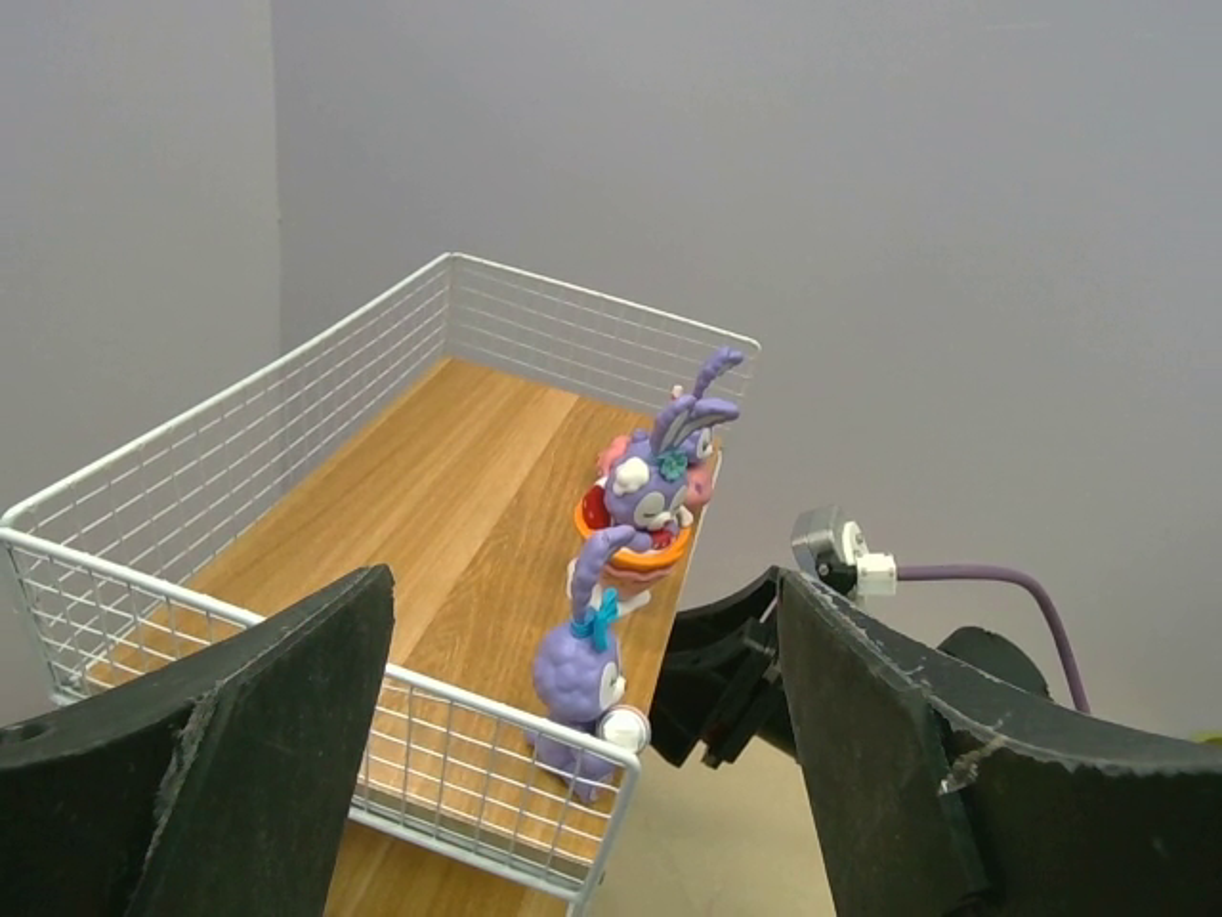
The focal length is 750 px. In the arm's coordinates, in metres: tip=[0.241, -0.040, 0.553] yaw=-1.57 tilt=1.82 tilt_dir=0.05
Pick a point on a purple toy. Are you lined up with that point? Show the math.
Purple toy: at (579, 673)
Going straight down, the gripper lands at: (502, 903)
Offset right in the image ≈ 0.012 m
Offset up in the image ≈ 0.048 m
Image right, in the arm's axes = (cos(yaw), sin(yaw)) = (cos(-1.57), sin(-1.57)) = (0.001, -1.000)
Image up, in the arm's axes = (-sin(yaw), cos(yaw)) = (1.000, 0.001)
Move = offset right * image right + offset up * image up = 0.012 * (0.001, -1.000) + 0.048 * (1.000, 0.001) = (0.048, -0.012) m
New position = tip + move = (0.241, -0.040) + (0.048, -0.012) = (0.289, -0.052) m
Distance to move = sqrt(0.048^2 + (-0.012)^2) = 0.049 m
Lined up (within 0.02 m)? 0.049 >= 0.02, so no
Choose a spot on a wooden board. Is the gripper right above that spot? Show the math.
Wooden board: at (455, 491)
Going straight down, the gripper lands at: (502, 903)
Offset right in the image ≈ -0.048 m
Offset up in the image ≈ 0.194 m
Image right, in the arm's axes = (cos(yaw), sin(yaw)) = (cos(-1.57), sin(-1.57)) = (0.001, -1.000)
Image up, in the arm's axes = (-sin(yaw), cos(yaw)) = (1.000, 0.001)
Move = offset right * image right + offset up * image up = -0.048 * (0.001, -1.000) + 0.194 * (1.000, 0.001) = (0.194, 0.048) m
New position = tip + move = (0.241, -0.040) + (0.194, 0.048) = (0.435, 0.008) m
Distance to move = sqrt(0.194^2 + 0.048^2) = 0.200 m
Lined up (within 0.02 m)? 0.200 >= 0.02, so no
